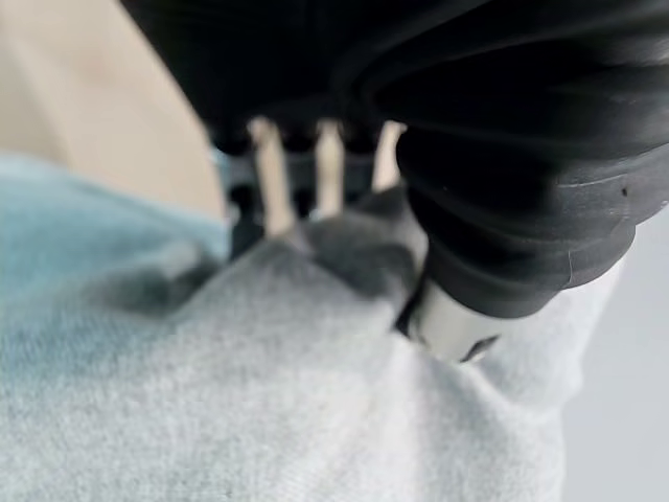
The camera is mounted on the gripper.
(1) Distance of point (181, 19) from the lens?
Solution: Approx. 63 millimetres
(2) Distance of point (273, 116) from the lens?
Solution: Approx. 91 millimetres
(3) Distance of point (467, 321) from the lens?
Solution: Approx. 70 millimetres
(4) Distance of point (197, 36) from the lens?
Solution: Approx. 66 millimetres
